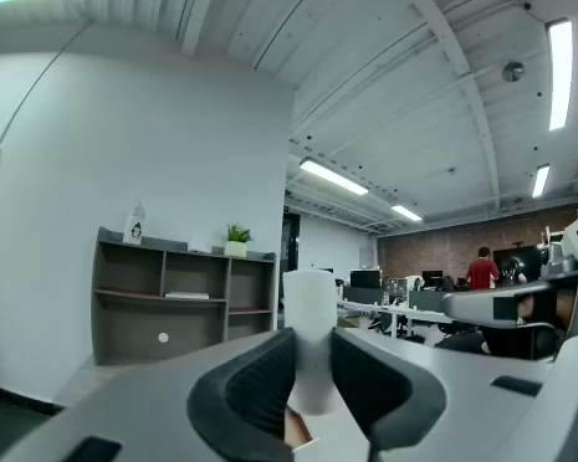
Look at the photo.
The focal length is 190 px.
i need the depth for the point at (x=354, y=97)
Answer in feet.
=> I'd estimate 5.0 ft.
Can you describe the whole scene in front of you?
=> I'm in an open office with a pale ceiling, long bright lights and a brick wall at the far end. Nearby, my gripper's dark fingers are around a white object, with a grey shelf unit standing against a plain wall on the left. Further back on the right, someone in a red top is near desks with monitors.
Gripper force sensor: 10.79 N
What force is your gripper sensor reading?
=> 10.79 N
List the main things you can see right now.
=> I can see a white cylindrical object between dark gripper fingers, a grey shelf unit, a small potted plant, a white bottle, desks with monitors, ceiling lights and a person in a red top.
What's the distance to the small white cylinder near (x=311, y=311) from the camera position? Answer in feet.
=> 0.3 ft, roughly.
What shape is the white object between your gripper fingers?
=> Roughly cylindrical
